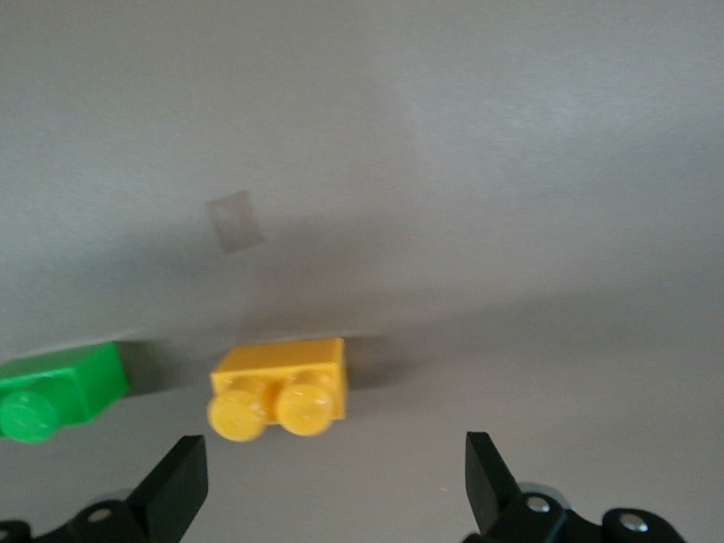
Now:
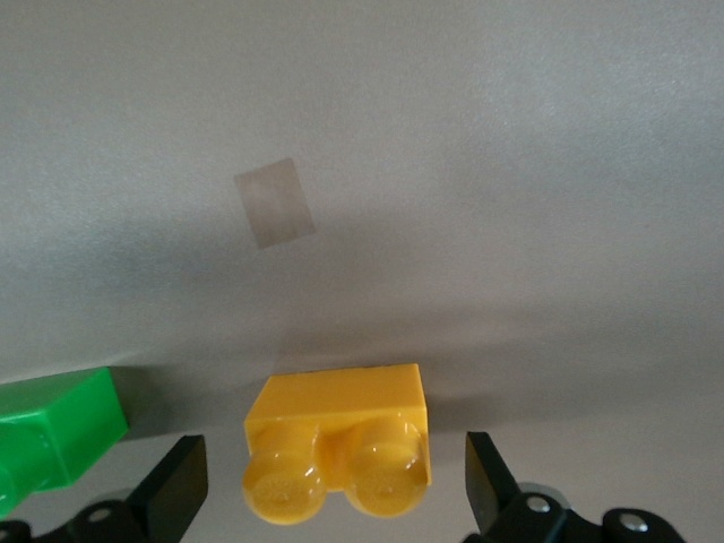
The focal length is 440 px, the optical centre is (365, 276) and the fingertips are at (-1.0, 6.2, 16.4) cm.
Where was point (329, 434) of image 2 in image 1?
[271, 384]
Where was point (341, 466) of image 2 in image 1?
[278, 405]
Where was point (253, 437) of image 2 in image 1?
[217, 385]
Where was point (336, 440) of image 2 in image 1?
[275, 387]
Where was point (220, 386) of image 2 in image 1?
[198, 355]
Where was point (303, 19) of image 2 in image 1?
[253, 93]
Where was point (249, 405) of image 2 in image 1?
[216, 365]
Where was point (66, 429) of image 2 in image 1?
[87, 381]
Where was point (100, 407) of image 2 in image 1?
[109, 370]
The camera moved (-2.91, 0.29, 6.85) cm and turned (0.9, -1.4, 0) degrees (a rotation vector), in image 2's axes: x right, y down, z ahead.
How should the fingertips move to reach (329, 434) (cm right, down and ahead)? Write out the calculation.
Same point in image 1: (271, 384)
Lens distortion: small
Without the rotation = (271, 384) rotated by (-0.9, 1.4, 0) degrees = (282, 391)
Shift in x = 282 - 329 = -47 px
Pixels from centre = 282 - 365 = -83 px
Depth = (focal length · move right - pixels from centre · move ahead) / shift = (440 · (-2.91) - (-83) · 6.85) / (-47) = (-1280.4 - (-568.55)) / (-47) = -711.85 / (-47) = 15.1 cm
Right of the camera = (x - centre x) · depth / focal length = (329 - 365) · 15.1 / 440 = -1.2 cm
Down from the camera = (y - centre y) · depth / focal length = (434 - 276) · 15.1 / 440 = 5.4 cm
From the fingertips = (right, down, depth) - fingertips = (-1.2, 5.4, 15.1) - (-1.0, 6.2, 16.4) = (-0.2, -0.8, -1.3) cm
Between the fingers? yes
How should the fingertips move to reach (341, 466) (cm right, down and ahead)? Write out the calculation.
Same point in image 1: (278, 405)
Lens distortion: small
Without the rotation = (278, 405) rotated by (-0.9, 1.4, 0) degrees = (289, 412)
Shift in y = 412 - 466 = -54 px
Pixels from centre = 412 - 276 = 136 px
Depth = (focal length · move down - pixels from centre · move ahead) / shift = (440 · 0.29 - 136 · 6.85) / (-54) = (127.6 - 931.6) / (-54) = -804 / (-54) = 14.9 cm
Right of the camera = (x - centre x) · depth / focal length = (341 - 365) · 14.9 / 440 = -0.8 cm
Down from the camera = (y - centre y) · depth / focal length = (466 - 276) · 14.9 / 440 = 6.4 cm
From the fingertips = (right, down, depth) - fingertips = (-0.8, 6.4, 14.9) - (-1.0, 6.2, 16.4) = (0.2, 0.2, -1.5) cm
Between the fingers? yes
